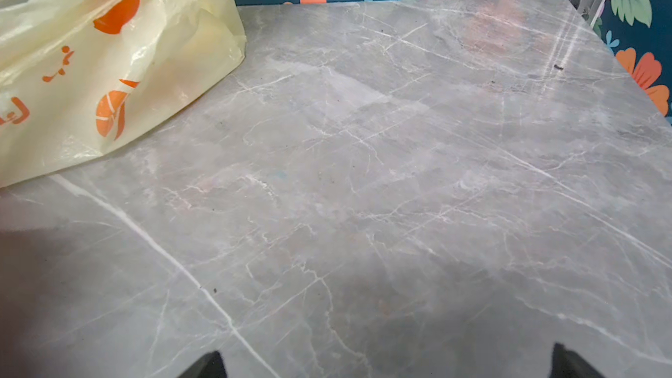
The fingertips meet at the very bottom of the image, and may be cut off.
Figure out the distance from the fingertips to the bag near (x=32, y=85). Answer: 9.4 in.
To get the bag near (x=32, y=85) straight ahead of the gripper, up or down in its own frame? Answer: Up.
